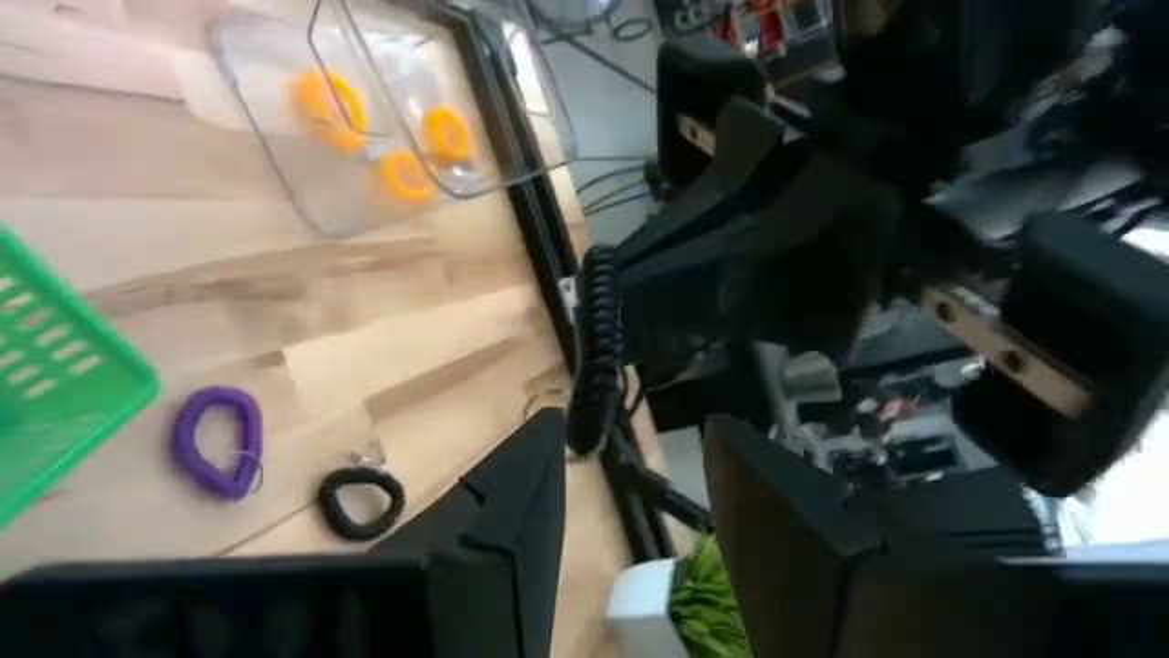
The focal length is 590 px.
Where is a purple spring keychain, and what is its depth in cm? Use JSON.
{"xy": [225, 485], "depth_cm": 27.9}
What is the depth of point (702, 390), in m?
0.95
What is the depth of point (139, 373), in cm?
21.4
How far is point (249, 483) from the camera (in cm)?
29.1
